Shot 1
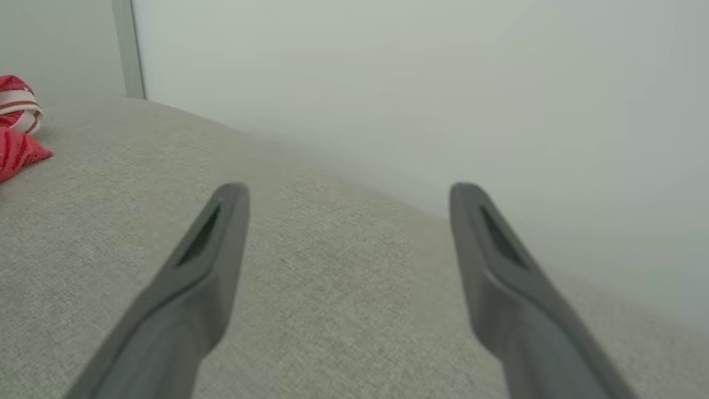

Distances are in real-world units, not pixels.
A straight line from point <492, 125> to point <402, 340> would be 28.7 cm long.
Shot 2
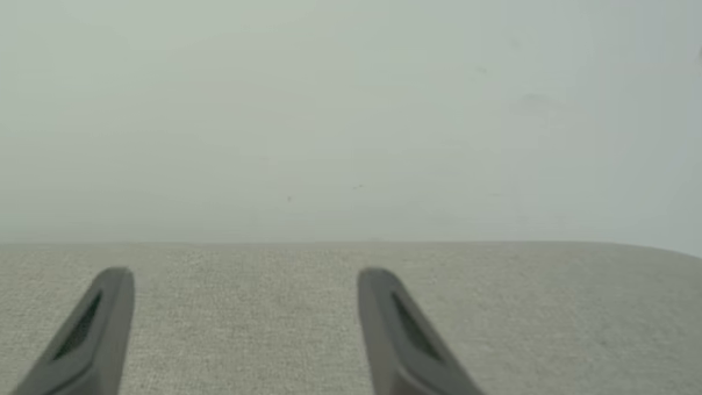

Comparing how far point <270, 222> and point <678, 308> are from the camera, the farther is point <270, 222>.
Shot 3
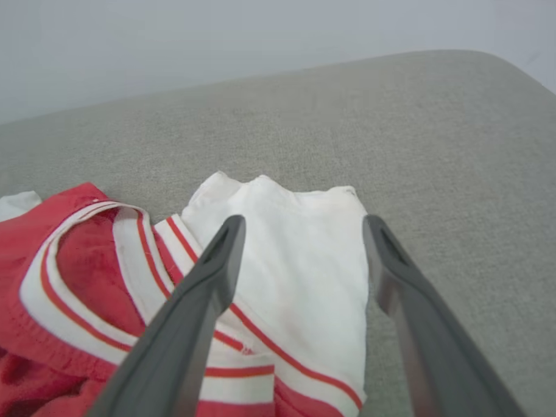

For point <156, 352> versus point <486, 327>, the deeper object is point <486, 327>.
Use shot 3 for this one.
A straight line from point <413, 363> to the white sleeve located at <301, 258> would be 12.2 cm long.
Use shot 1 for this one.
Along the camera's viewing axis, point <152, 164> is 42.2 cm out.
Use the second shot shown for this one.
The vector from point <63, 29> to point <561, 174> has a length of 49.8 cm.
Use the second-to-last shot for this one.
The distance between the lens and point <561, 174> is 61.0 cm.
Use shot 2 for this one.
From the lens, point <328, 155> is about 57.5 cm away.
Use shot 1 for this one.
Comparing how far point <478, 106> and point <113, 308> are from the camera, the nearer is point <113, 308>.
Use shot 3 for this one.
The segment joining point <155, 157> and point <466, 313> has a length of 26.3 cm.
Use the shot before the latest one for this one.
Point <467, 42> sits 55.0 cm from the camera.
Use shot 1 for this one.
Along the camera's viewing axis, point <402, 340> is 27.5 cm out.
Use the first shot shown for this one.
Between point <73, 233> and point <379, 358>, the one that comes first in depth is point <379, 358>.
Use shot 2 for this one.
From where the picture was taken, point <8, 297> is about 33.0 cm away.
